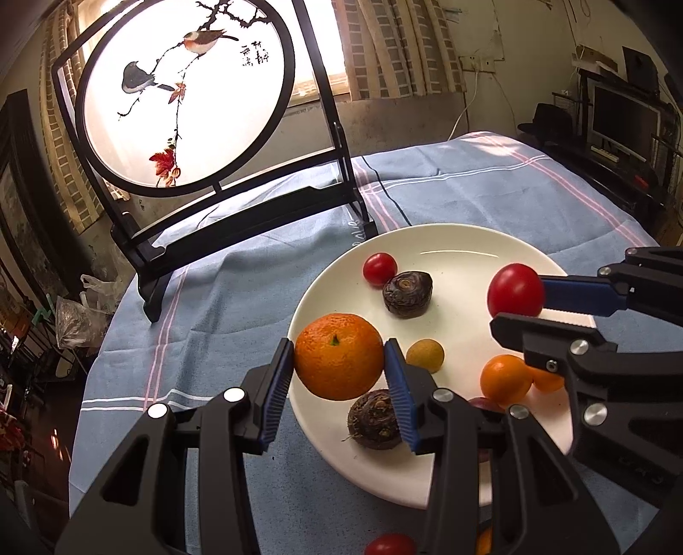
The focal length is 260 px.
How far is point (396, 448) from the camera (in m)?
0.144
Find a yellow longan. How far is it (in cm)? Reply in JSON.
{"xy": [425, 355], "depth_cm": 17.2}
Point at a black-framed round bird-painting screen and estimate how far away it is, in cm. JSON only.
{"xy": [184, 94], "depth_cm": 21.3}
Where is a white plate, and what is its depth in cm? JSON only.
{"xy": [448, 233], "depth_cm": 25.6}
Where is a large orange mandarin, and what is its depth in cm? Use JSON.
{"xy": [340, 363], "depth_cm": 10.6}
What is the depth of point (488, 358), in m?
0.176
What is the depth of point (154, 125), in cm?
22.1
